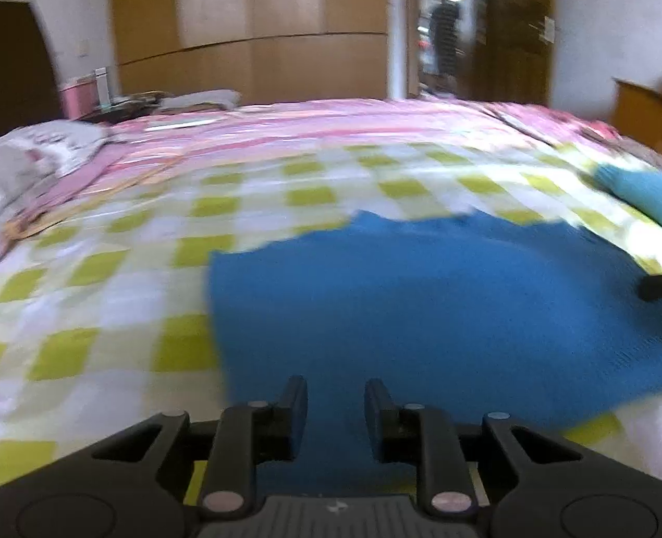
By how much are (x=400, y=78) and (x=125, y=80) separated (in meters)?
1.84

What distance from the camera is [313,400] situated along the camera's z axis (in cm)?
20.0

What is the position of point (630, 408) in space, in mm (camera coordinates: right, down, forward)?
(185, 83, 175)

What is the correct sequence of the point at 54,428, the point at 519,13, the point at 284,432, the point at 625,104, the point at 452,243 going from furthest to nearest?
the point at 519,13 → the point at 625,104 → the point at 452,243 → the point at 54,428 → the point at 284,432

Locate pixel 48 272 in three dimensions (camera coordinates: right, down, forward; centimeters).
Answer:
(-30.6, -0.2, 34.1)

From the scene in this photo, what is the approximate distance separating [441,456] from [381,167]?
0.51 m

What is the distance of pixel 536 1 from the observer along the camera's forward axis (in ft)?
6.54

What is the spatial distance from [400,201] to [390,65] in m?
2.23

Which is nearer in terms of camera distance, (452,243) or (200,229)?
(452,243)

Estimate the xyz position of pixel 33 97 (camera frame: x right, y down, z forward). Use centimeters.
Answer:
(-102.3, -61.2, 94.7)

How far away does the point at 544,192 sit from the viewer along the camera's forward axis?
18.60 inches

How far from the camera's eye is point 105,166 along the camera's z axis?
73.1cm

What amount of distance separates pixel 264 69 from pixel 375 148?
1837mm

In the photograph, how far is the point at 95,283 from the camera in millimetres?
313

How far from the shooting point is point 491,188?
470 mm

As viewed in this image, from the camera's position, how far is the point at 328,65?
2155mm

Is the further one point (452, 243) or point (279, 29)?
point (279, 29)

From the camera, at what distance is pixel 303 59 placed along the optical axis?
211.0 cm

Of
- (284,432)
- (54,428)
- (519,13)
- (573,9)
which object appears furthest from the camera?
(519,13)

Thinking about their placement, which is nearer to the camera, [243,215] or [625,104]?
[243,215]

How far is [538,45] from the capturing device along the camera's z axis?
213.3cm

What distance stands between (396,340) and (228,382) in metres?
0.10

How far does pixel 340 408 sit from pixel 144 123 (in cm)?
126.9
